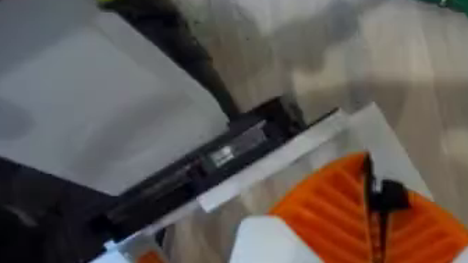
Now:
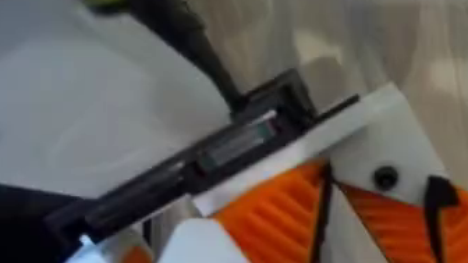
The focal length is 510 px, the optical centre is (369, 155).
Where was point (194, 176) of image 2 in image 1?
[198, 176]
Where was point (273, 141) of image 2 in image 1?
[265, 145]
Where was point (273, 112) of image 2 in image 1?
[264, 121]
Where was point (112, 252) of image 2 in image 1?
[123, 252]
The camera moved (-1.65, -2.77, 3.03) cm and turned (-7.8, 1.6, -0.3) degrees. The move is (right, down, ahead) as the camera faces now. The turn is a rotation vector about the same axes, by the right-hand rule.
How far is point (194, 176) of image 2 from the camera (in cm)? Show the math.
Same point in image 1: (198, 176)
Lens distortion: small
Corrected for the turn = (198, 176) rotated by (7.8, -1.6, 0.3) degrees = (181, 105)
Parallax in y = 105 - 176 = -71 px
Pixels from centre = 105 - 155 = -50 px
Depth = (focal length × move down - pixels from centre × move ahead) / parallax = (510 × (-2.77) - (-50) × 3.03) / (-71) = (-1412.7 - (-151.5)) / (-71) = -1261.2 / (-71) = 17.8 cm
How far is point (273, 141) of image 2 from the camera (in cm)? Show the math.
Same point in image 1: (265, 145)
Lens distortion: small
Corrected for the turn = (265, 145) rotated by (7.8, -1.6, 0.3) degrees = (249, 74)
Parallax in y = 74 - 141 = -67 px
Pixels from centre = 74 - 155 = -81 px
Depth = (focal length × move down - pixels from centre × move ahead) / parallax = (510 × (-2.77) - (-81) × 3.03) / (-67) = (-1412.7 - (-245.43)) / (-67) = -1167.27 / (-67) = 17.4 cm
